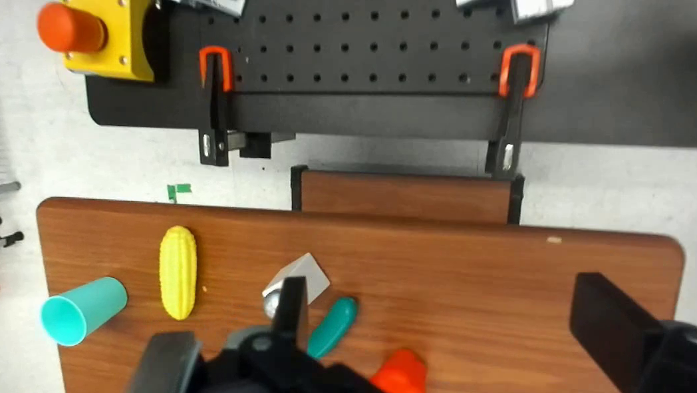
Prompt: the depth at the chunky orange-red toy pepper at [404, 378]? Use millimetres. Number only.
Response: 392

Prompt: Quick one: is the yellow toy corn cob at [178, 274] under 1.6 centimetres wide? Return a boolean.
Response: false

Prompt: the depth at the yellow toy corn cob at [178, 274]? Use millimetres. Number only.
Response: 465

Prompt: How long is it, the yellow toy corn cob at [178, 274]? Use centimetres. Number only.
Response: 9.2

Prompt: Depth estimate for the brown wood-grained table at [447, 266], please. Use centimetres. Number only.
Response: 42.2

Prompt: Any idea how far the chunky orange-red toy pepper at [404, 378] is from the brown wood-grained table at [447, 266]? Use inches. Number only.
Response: 4.0

